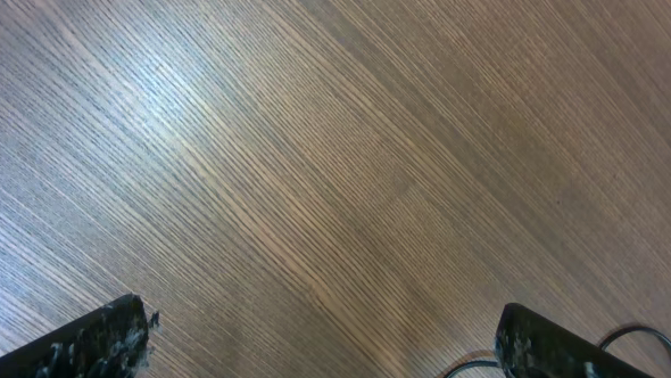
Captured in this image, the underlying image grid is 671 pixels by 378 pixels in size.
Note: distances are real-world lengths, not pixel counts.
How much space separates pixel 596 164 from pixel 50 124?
363 millimetres

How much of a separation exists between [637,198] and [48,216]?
1.320 feet

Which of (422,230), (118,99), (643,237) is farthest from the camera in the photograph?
(643,237)

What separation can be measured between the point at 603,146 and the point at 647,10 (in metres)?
0.122

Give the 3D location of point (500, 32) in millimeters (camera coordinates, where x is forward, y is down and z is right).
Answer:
(265, -112, 119)

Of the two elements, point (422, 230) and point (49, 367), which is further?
point (422, 230)

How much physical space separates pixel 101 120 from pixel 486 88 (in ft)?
0.801

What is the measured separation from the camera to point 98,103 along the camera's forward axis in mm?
197

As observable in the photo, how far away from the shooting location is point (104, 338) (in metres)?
0.077

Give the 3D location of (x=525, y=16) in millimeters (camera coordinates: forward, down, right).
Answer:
(272, -127, 140)

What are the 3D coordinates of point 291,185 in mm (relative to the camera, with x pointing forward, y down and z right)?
(223, -2, -27)

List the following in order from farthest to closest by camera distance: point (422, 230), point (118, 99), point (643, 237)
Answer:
1. point (643, 237)
2. point (422, 230)
3. point (118, 99)

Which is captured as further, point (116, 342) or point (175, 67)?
point (175, 67)

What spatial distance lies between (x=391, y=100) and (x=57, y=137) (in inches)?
7.62

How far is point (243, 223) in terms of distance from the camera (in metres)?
0.215

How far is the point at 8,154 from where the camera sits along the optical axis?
0.185 meters

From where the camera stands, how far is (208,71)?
8.36 inches

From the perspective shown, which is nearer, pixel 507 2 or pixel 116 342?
pixel 116 342

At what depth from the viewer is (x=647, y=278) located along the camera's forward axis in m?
0.293

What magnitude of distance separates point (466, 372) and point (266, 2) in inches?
10.70

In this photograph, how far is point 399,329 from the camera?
0.238 m

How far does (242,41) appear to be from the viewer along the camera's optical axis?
218mm

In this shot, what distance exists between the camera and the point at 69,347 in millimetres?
67
